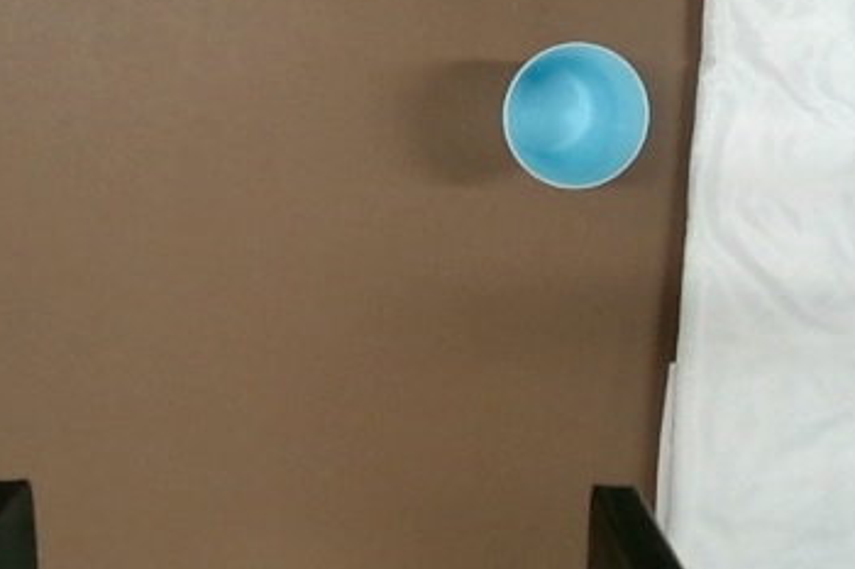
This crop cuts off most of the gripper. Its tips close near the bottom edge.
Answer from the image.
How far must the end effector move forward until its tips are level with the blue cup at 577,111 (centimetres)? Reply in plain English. The forward distance from the fingertips along the tool axis to the blue cup at 577,111 is 41.7 cm.
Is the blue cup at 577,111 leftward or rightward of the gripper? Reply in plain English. From the hand's current position, the blue cup at 577,111 is to the right.
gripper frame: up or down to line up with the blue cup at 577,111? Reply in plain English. For pointing at the blue cup at 577,111, the required vertical shift in the tool frame is up.
